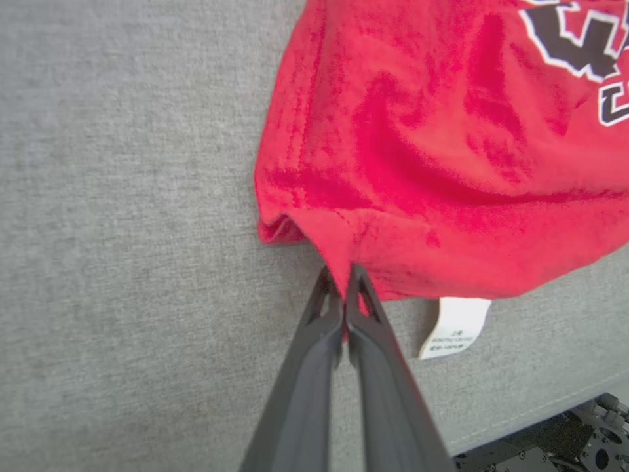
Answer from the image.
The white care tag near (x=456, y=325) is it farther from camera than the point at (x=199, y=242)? yes
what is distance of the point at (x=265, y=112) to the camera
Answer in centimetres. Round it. 12cm
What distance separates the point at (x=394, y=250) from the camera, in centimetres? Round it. 12cm
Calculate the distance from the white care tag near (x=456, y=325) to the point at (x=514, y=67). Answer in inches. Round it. 5in
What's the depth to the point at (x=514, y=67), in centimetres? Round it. 13cm
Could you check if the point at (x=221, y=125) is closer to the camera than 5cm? no
